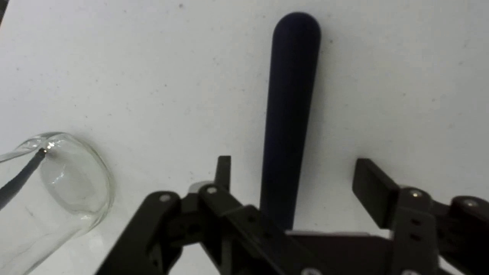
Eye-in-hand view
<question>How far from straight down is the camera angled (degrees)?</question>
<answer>approx. 25°</answer>
